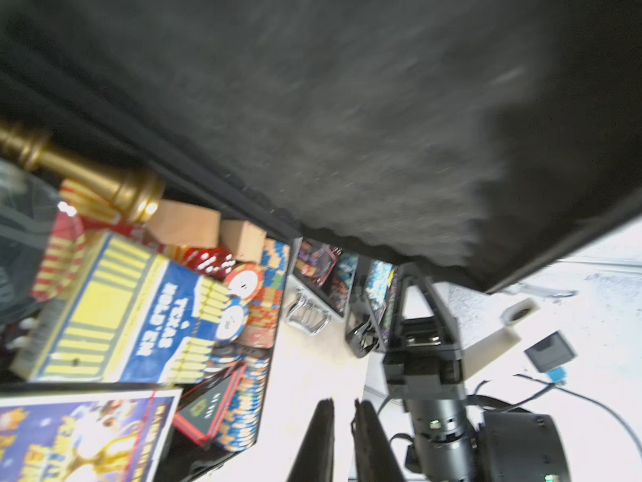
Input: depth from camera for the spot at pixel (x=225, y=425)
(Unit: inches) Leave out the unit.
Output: 9
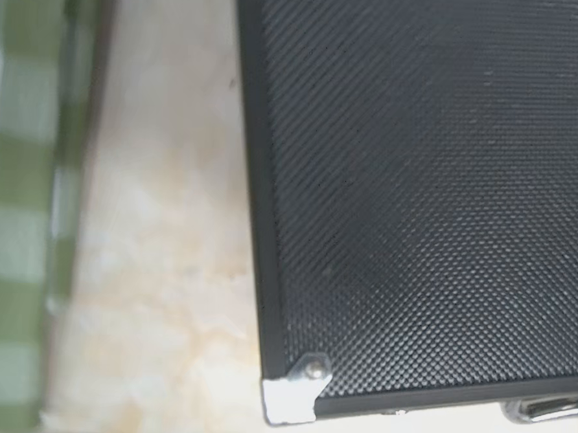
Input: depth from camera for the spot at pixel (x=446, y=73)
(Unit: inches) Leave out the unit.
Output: 5
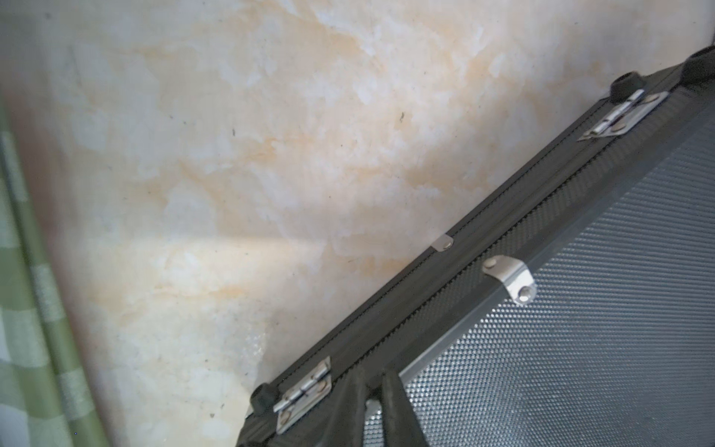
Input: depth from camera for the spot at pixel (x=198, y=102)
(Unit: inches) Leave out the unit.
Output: 4
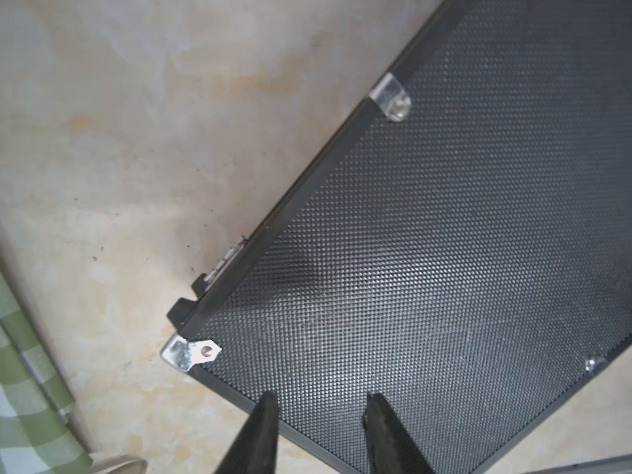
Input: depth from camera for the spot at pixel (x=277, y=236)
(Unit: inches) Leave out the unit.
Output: 4
